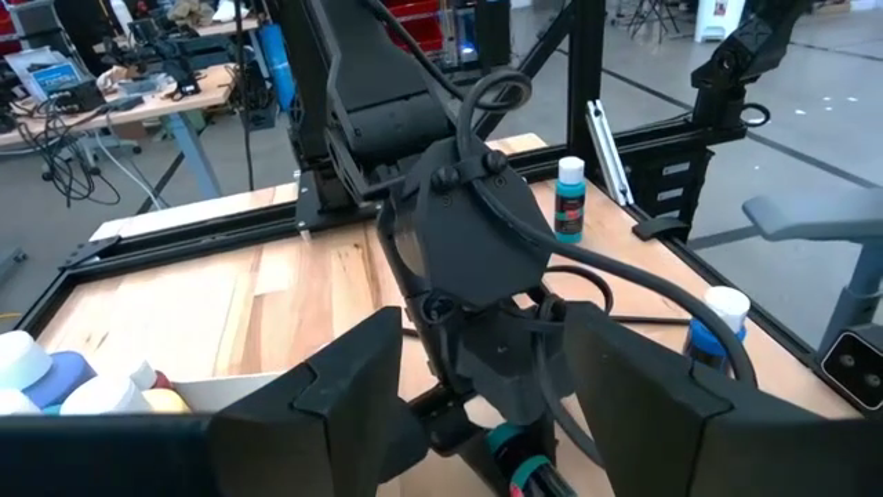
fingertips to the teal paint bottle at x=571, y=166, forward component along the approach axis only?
15.4 in
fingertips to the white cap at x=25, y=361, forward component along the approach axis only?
4.1 in
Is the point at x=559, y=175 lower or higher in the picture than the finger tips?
higher
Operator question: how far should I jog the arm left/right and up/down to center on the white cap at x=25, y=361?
9.3 in to the left, then 3.1 in down
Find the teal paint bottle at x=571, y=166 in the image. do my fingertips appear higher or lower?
lower
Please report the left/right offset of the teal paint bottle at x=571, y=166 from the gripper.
4.9 in to the right
